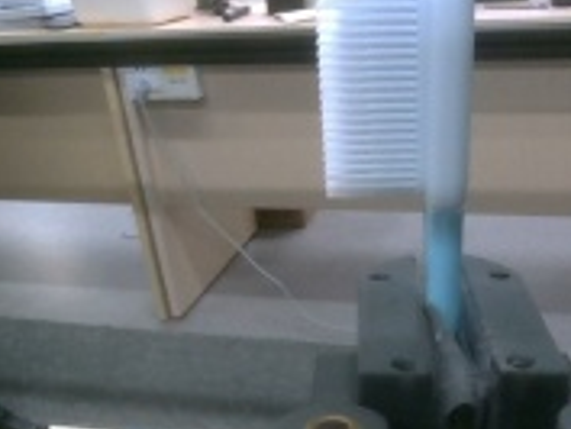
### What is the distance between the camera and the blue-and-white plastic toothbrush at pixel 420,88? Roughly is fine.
0.1 m

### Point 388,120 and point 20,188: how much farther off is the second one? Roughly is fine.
1.8 m

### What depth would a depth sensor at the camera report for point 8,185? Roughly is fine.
1.9 m

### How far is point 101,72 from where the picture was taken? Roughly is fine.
1.7 m

